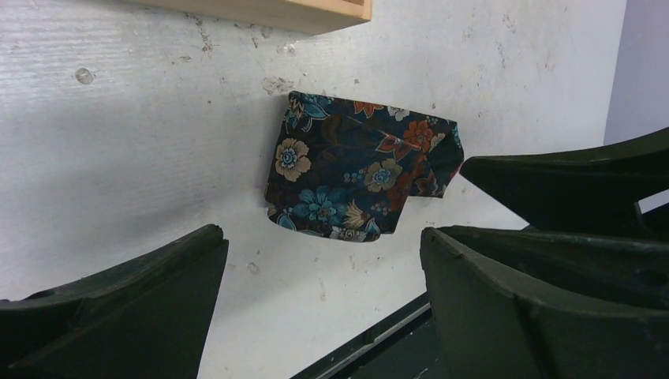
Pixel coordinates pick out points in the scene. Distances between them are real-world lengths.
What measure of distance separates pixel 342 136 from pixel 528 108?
1.121 feet

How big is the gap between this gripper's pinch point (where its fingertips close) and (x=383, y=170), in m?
0.07

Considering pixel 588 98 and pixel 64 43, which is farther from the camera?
pixel 588 98

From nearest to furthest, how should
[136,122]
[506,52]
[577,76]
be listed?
1. [136,122]
2. [506,52]
3. [577,76]

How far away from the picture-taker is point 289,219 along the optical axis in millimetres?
200

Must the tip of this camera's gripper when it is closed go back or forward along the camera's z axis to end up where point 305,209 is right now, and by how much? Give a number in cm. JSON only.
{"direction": "forward", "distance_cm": 4.7}

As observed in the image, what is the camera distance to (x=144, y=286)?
0.09 m

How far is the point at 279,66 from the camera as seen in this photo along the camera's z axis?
0.21 meters

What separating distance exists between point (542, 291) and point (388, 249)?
0.24 meters

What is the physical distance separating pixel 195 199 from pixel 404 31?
204 mm

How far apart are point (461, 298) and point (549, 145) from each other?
18.62 inches

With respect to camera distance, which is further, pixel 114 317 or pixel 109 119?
pixel 109 119

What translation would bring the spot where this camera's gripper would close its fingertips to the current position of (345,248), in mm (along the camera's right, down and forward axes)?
(16, 28, 134)

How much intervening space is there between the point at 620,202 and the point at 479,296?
0.528 ft

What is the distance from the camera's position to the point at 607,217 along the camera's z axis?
0.20m

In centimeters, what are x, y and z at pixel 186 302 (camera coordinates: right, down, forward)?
(-4.8, 3.5, 11.1)

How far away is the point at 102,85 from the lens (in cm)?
16.3

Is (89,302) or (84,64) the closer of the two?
(89,302)

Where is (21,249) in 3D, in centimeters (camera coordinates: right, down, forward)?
(-14.6, 2.6, 15.8)

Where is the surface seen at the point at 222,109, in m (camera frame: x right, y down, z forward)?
(-0.064, -0.049, 0.200)

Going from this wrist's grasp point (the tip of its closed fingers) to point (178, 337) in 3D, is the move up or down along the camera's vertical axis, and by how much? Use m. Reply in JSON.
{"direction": "down", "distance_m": 0.028}

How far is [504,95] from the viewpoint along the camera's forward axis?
379 millimetres

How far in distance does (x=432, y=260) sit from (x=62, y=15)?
7.50 inches

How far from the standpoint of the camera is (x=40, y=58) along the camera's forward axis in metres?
0.15

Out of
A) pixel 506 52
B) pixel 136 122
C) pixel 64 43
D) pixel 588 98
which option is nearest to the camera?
pixel 64 43

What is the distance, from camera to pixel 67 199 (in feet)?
0.54

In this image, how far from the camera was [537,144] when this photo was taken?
0.45 m
